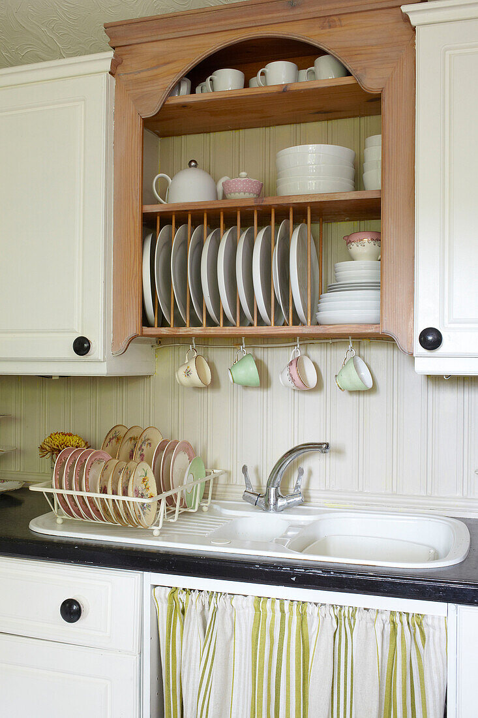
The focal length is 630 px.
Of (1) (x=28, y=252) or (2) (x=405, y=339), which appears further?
(1) (x=28, y=252)

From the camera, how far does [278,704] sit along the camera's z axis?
133 cm

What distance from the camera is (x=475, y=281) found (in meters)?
1.43

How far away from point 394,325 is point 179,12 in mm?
1031

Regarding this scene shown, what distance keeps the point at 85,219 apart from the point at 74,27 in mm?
683

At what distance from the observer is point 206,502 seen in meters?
1.88

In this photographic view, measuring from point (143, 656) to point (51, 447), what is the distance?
75 centimetres

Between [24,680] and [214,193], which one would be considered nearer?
[24,680]

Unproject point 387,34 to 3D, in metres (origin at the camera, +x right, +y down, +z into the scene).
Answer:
(0.36, -0.78, 1.52)

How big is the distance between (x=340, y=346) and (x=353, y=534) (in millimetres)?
529

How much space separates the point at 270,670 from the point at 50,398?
3.97 feet

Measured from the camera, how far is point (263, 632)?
1320 mm

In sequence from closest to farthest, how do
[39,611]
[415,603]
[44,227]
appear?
[415,603]
[39,611]
[44,227]

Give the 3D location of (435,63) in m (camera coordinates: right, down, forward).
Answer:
(0.45, -0.68, 1.46)

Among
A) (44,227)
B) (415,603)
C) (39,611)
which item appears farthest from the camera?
(44,227)

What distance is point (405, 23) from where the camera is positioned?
151 centimetres

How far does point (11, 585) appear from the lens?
1.53 metres

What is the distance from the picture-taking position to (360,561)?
133 cm

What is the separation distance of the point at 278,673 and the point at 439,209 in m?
1.08

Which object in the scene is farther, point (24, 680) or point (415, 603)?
point (24, 680)

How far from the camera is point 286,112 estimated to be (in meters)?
1.79

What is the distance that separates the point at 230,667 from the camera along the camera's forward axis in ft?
4.48

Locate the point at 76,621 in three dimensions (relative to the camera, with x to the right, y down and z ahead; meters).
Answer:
(-0.37, 0.60, 1.45)
